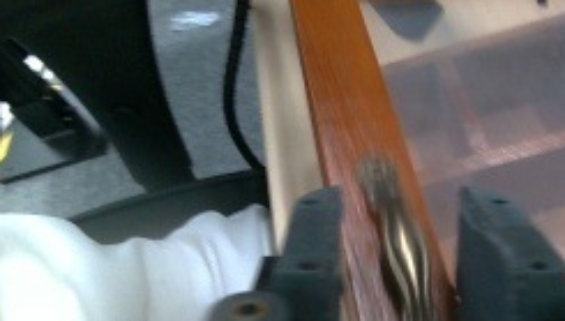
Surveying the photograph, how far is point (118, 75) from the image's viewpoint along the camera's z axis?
0.436 meters

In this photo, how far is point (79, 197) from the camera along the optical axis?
4.542 ft

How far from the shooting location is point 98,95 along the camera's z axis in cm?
44.9

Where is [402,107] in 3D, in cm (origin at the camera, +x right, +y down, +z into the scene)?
(4.1, -1.8, 16.7)

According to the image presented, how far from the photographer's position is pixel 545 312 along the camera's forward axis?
6.9cm

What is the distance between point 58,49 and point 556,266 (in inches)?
16.06

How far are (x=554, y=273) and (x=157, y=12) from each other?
6.016ft

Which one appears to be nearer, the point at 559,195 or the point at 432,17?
the point at 559,195

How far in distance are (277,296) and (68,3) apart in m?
0.334

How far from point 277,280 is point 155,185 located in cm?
48.7

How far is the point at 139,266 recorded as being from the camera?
34.6cm

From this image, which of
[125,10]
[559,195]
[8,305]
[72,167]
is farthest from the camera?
[72,167]

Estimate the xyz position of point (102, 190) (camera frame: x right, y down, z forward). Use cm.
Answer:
(-45.8, 8.1, 137.8)

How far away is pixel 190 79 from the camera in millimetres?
1514

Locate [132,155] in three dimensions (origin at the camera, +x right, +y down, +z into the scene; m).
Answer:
(-0.141, -0.003, 0.509)

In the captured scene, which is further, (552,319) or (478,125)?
(478,125)

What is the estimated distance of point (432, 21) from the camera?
19.0cm

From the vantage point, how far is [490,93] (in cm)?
17.2

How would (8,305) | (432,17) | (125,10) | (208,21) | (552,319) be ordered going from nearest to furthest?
(552,319) → (432,17) → (8,305) → (125,10) → (208,21)

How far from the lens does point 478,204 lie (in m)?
0.089

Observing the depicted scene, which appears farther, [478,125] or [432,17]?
[432,17]

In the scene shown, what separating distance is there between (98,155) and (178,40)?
0.445 metres
